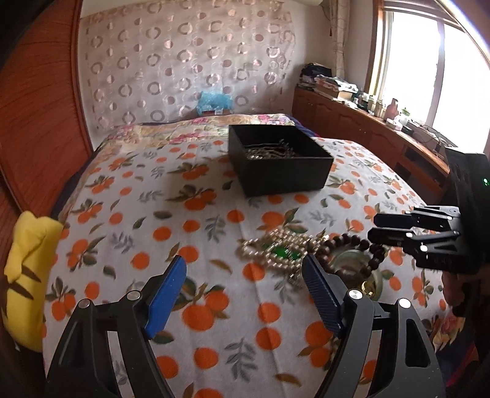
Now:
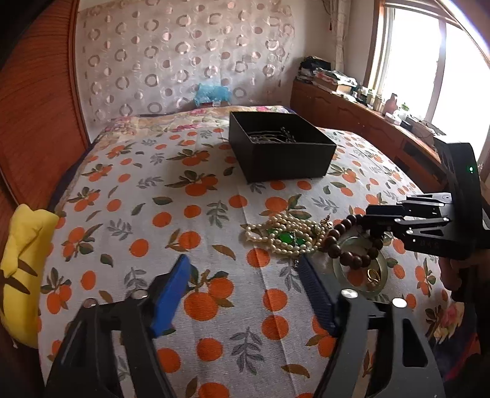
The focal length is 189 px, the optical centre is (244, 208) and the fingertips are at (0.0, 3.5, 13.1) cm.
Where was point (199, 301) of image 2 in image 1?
[197, 313]
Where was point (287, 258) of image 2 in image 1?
[282, 272]
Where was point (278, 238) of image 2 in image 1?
[273, 253]
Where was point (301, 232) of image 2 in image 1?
[296, 246]
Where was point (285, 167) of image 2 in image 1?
[282, 181]
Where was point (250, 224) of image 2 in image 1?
[246, 239]
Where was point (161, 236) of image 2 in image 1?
[161, 249]
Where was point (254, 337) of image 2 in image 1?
[248, 347]
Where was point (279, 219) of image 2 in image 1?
[275, 234]
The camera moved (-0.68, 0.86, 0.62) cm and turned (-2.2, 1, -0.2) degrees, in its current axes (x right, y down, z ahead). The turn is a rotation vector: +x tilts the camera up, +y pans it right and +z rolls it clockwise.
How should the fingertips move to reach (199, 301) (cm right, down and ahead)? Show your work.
Same point in image 1: (197, 313)
Lens distortion: too large to triangulate
Depth ≈ 13.3 cm
Right of the camera ≈ -3.5 cm
Down from the camera ≈ 7.4 cm
Offset = (right, down, depth) - fingertips = (-3.5, 7.4, 13.3) - (0.0, 3.5, 13.1) = (-3.5, 3.9, 0.2) cm
Between the fingers? no
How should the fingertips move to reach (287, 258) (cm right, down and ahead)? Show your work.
Same point in image 1: (282, 272)
Lens distortion: small
With the camera's turn undone = (282, 272) rotated by (2.2, -1, 0.2) degrees = (278, 264)
Disparity in x = 278 - 287 = -9 px, too small to triangulate
Depth ≈ 16.9 cm
Right of the camera ≈ 4.0 cm
Down from the camera ≈ 4.7 cm
Offset = (right, down, depth) - fingertips = (4.0, 4.7, 16.9) - (0.0, 3.5, 13.1) = (4.0, 1.2, 3.8) cm
Between the fingers? no
